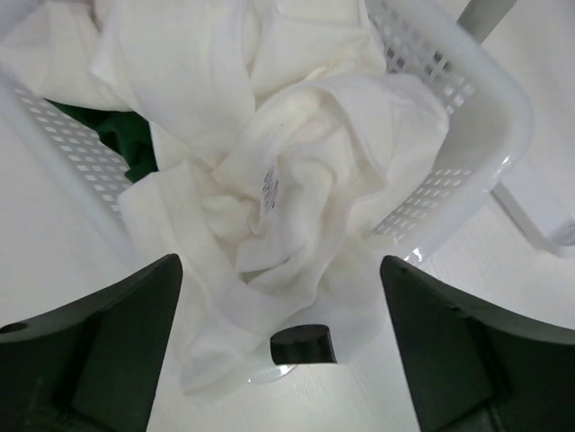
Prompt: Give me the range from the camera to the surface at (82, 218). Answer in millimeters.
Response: 358 mm.

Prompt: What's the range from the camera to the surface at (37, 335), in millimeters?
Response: 65 mm.

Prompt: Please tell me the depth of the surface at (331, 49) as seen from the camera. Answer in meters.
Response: 0.197 m.

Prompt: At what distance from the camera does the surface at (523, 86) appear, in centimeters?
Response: 31.6 cm.

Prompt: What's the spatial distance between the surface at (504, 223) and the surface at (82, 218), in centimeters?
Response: 40.9 cm.

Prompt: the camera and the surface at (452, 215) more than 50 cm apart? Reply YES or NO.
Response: NO.

